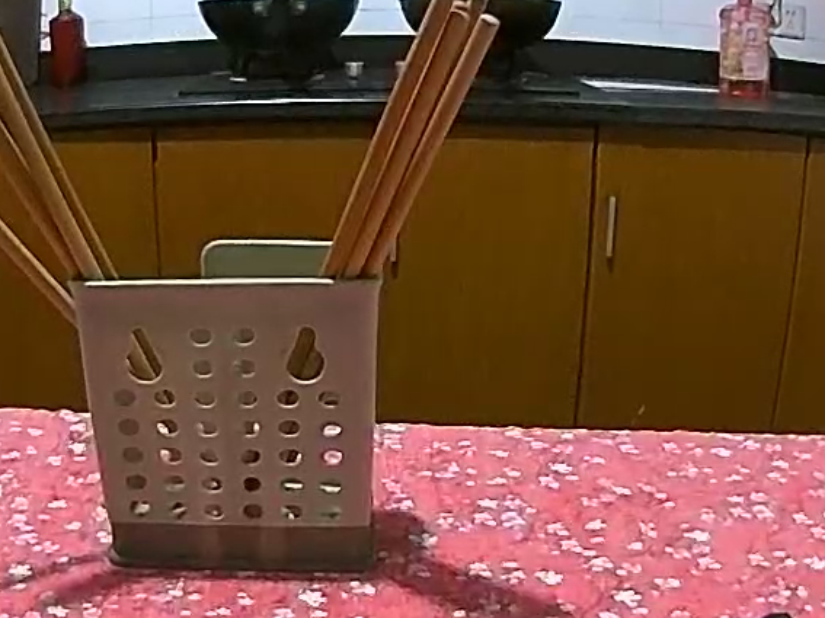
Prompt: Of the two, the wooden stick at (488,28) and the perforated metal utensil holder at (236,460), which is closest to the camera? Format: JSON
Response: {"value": "wooden stick"}

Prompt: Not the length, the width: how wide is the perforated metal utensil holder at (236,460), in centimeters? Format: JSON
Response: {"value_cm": 12.7}

